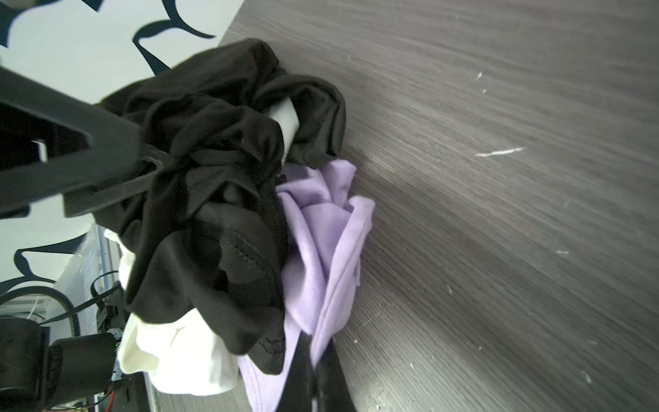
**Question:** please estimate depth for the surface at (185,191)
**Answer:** About 0.148 meters

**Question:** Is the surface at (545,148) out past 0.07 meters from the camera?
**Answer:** Yes

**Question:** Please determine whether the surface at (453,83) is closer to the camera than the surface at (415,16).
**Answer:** Yes

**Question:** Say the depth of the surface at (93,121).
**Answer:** About 0.085 meters

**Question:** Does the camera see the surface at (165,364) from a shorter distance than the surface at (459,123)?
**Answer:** No

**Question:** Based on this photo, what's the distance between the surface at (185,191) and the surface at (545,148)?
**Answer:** About 0.218 meters

